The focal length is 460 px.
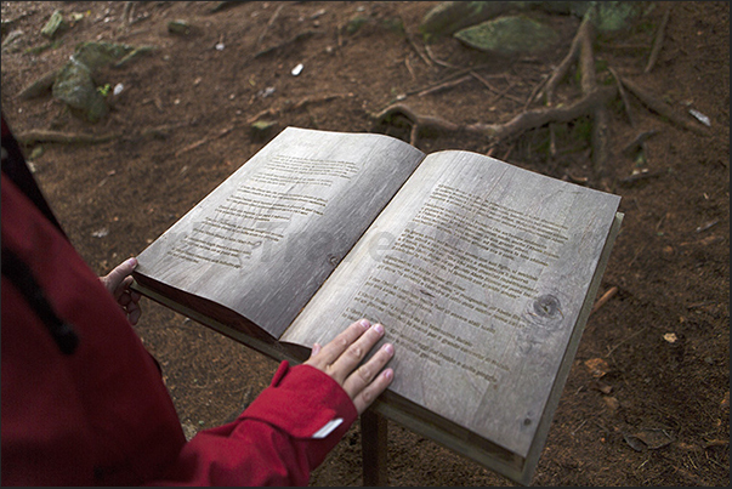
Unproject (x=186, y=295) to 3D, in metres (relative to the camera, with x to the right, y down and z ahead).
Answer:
(-0.57, 0.16, 1.46)

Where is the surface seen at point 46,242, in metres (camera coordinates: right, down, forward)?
(-0.54, 0.00, 0.78)

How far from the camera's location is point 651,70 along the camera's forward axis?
3996 mm

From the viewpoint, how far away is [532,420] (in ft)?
3.53

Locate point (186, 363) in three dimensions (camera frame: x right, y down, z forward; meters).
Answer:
(-1.14, 0.75, 2.92)

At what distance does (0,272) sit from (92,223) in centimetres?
361

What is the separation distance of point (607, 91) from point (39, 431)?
424cm

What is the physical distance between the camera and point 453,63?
4.41 metres

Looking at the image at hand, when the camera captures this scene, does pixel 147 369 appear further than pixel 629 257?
No

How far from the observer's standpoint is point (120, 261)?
3512 mm

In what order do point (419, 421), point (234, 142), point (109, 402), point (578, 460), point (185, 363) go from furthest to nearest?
point (234, 142)
point (185, 363)
point (578, 460)
point (419, 421)
point (109, 402)

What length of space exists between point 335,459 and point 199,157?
3.02 m

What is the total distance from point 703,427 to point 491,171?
172 centimetres

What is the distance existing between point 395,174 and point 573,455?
1.66 metres

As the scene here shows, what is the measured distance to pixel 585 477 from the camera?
218 cm

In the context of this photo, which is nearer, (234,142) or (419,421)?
(419,421)

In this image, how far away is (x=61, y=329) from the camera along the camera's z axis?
0.79 meters

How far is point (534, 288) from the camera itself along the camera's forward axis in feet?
4.36

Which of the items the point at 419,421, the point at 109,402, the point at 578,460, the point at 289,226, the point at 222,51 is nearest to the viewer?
the point at 109,402

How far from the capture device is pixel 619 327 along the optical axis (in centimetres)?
272

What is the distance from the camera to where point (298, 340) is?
4.25 feet

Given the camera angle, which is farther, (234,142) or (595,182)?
(234,142)

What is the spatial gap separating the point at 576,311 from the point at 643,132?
9.82ft
